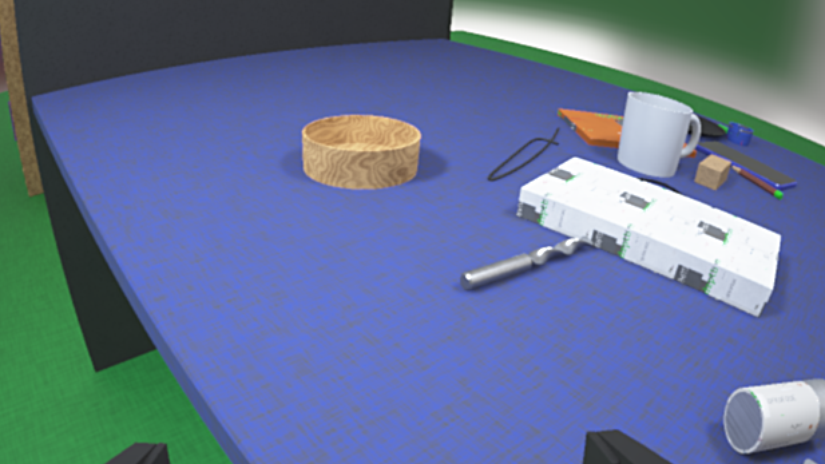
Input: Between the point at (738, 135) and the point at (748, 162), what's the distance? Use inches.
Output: 5.1 in
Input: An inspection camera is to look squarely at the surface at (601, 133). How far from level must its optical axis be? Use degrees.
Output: 89°
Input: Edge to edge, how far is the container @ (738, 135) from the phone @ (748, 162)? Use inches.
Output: 2.7 in
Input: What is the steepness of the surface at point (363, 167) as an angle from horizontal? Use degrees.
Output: 89°
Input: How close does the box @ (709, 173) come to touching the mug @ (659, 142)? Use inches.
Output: 0.7 in
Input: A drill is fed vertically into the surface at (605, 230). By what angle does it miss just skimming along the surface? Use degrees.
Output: 0°
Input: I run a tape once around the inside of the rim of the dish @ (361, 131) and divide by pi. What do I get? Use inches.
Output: 4.1 in
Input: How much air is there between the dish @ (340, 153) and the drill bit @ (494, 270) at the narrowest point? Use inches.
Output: 5.9 in
